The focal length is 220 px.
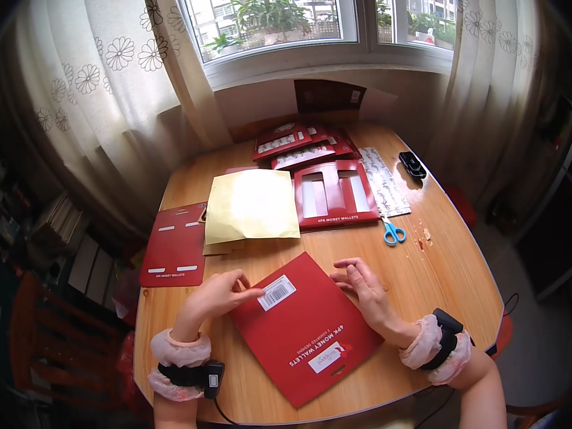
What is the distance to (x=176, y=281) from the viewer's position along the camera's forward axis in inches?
17.99

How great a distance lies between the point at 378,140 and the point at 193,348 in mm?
771

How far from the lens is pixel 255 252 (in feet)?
1.581

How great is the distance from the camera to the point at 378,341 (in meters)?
0.313

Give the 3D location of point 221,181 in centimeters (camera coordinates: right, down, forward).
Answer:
(-17.4, -8.9, 56.9)

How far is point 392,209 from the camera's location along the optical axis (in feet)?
1.606

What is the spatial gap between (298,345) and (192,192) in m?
0.535

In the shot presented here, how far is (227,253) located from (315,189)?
276 mm

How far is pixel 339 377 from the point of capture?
286mm

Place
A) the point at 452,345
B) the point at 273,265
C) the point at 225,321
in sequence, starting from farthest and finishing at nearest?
the point at 273,265 → the point at 225,321 → the point at 452,345

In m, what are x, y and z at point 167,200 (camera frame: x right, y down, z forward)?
(-0.385, -0.044, 0.642)

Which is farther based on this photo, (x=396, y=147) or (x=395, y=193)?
(x=396, y=147)

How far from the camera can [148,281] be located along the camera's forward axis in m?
0.460

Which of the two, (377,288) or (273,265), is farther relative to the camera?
(273,265)

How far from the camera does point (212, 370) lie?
0.266 m

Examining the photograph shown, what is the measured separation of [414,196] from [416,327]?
0.356 metres

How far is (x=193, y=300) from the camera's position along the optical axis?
30.0 centimetres

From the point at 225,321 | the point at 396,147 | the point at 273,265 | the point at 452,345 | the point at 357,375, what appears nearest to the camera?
the point at 452,345

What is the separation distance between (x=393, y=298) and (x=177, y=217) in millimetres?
593

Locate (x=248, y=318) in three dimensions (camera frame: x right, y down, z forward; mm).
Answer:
(-70, 194, 373)

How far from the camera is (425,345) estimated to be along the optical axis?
0.233 metres

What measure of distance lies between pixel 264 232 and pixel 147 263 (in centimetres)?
34.4

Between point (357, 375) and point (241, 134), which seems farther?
point (241, 134)
